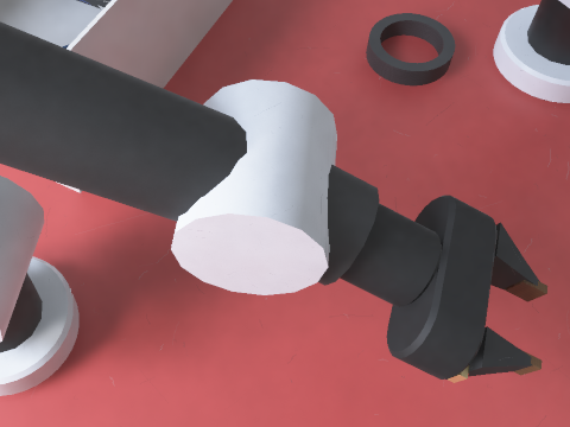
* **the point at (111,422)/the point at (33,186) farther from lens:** the point at (33,186)
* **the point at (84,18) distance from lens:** 0.861 m
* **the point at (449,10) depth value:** 0.903 m
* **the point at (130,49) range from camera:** 0.691 m
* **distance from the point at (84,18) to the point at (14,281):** 0.485 m
